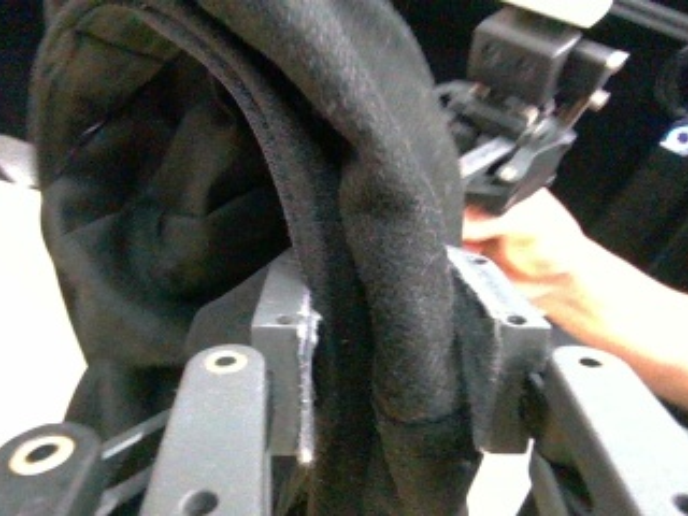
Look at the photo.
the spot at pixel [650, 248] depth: 132.0cm.
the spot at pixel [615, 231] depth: 134.7cm.
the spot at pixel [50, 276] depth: 37.7cm.
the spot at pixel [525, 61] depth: 23.0cm.
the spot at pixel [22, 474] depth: 5.3cm.
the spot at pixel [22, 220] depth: 41.7cm.
